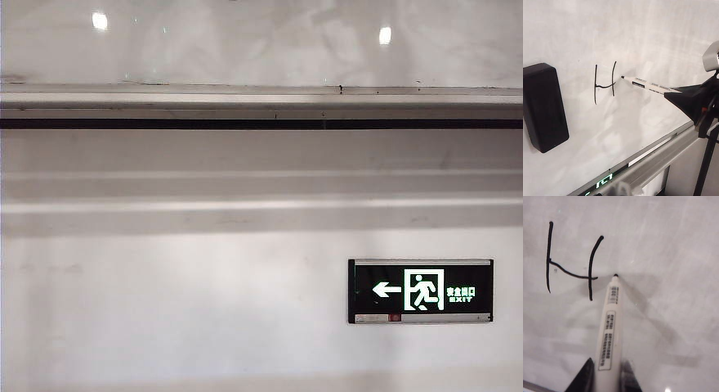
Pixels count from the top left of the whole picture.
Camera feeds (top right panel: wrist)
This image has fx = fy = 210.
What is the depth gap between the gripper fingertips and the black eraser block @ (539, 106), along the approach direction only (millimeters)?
about 183 mm
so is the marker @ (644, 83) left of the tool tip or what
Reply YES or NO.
NO
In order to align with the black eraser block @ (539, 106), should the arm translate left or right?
left
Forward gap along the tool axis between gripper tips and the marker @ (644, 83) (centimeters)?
about 31.8 cm
